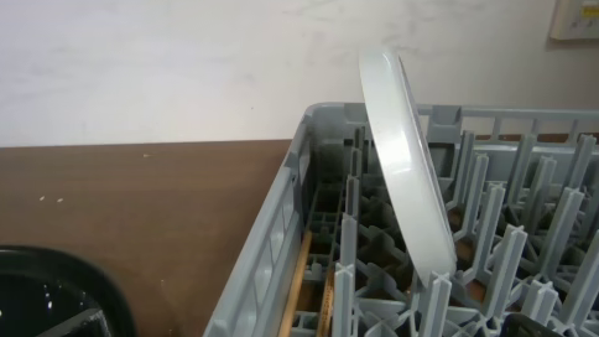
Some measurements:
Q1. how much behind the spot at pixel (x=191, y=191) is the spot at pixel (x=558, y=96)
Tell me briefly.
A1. It's 9.4 centimeters deeper.

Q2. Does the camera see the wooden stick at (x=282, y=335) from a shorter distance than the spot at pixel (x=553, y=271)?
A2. Yep

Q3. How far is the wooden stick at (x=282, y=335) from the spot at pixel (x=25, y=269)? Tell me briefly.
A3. Approximately 25.6 centimeters.

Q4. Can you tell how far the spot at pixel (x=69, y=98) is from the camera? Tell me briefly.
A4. Its depth is about 60.7 centimeters.

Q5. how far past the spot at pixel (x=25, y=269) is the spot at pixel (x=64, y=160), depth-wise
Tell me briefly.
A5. It's 23.6 centimeters farther away.

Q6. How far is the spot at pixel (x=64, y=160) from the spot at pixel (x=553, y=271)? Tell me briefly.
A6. 63.0 centimeters

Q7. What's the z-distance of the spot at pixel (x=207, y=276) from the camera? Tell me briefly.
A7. 36.1 centimeters.

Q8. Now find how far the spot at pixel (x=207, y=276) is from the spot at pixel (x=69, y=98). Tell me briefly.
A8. About 41.4 centimeters, straight-line.

